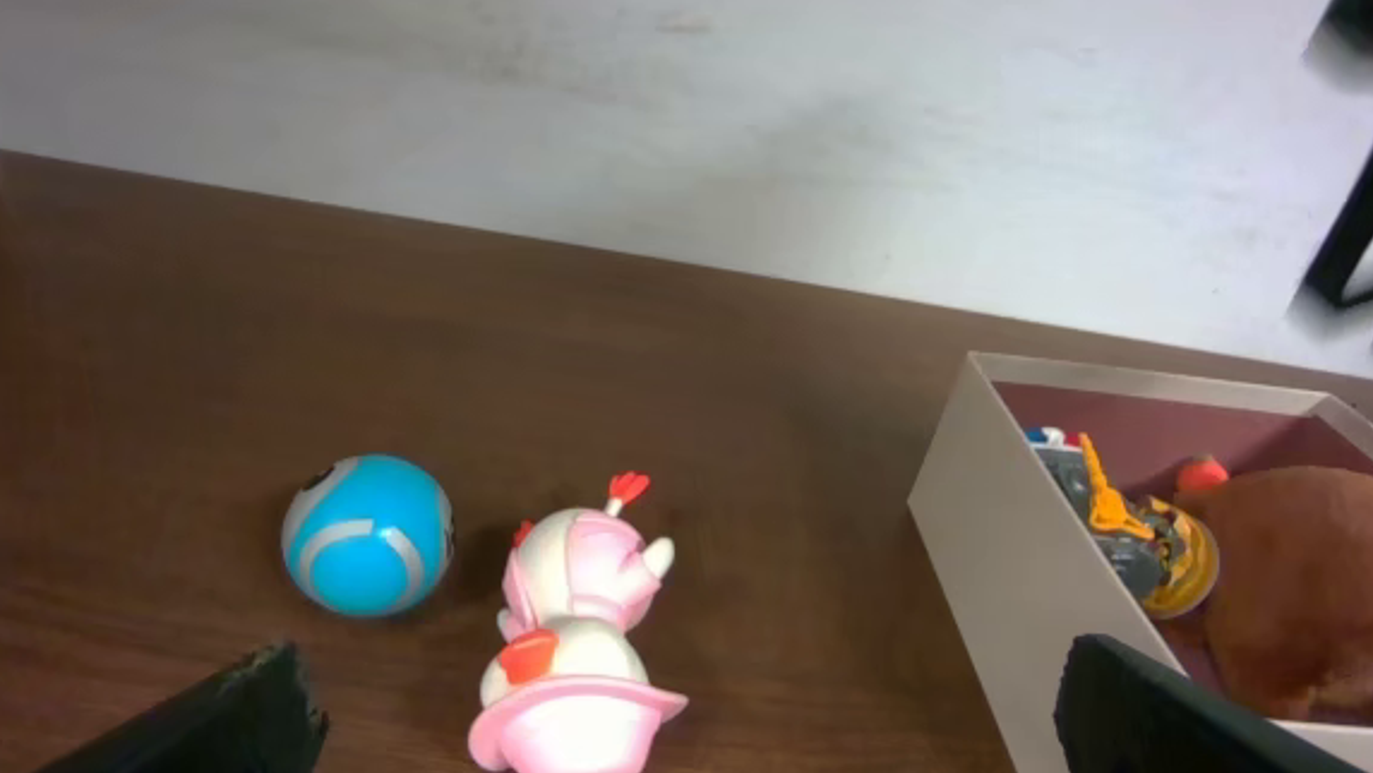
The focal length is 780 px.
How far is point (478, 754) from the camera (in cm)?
23.5
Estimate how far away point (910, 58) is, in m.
0.541
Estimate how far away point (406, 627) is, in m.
0.295
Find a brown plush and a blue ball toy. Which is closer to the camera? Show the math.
Brown plush: at (1335, 596), depth ≈ 29.4 cm
Blue ball toy: at (370, 514), depth ≈ 26.5 cm
Compare the depths: 26.5 < 29.4
Closer to the camera: blue ball toy
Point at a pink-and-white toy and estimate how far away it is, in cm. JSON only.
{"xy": [574, 714], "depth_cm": 22.7}
